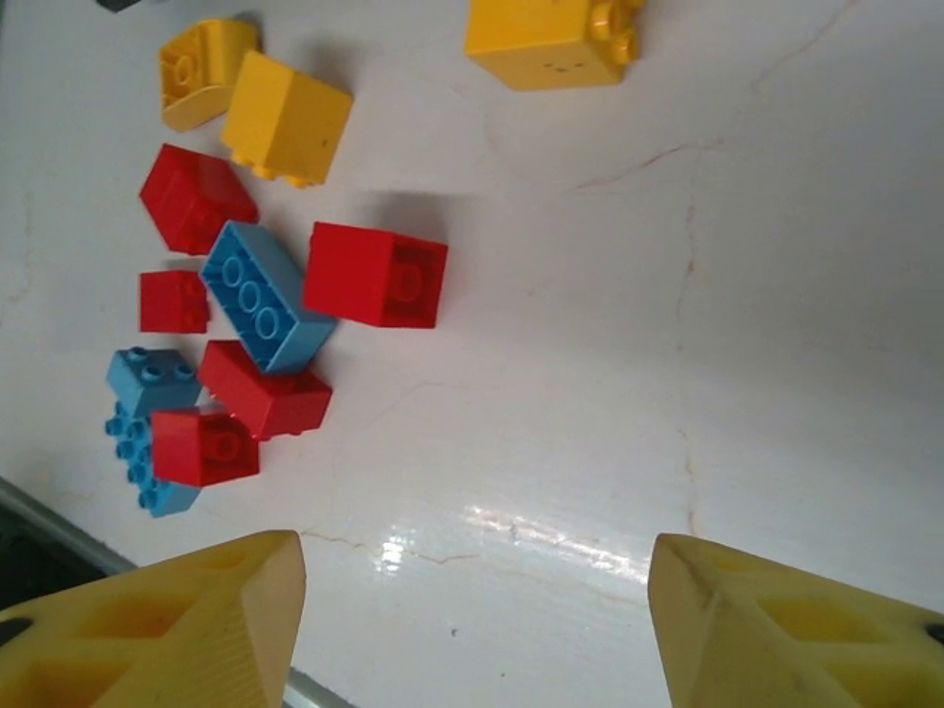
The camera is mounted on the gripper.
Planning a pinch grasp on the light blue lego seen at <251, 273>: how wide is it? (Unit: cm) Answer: 3.7 cm
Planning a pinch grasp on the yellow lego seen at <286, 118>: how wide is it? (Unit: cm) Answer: 4.3 cm
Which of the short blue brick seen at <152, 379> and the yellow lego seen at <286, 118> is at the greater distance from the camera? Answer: the short blue brick
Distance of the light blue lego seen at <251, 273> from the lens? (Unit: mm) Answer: 245 mm
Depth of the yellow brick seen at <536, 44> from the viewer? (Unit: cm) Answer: 15.8 cm
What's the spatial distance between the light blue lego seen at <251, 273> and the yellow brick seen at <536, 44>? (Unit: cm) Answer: 15.0 cm
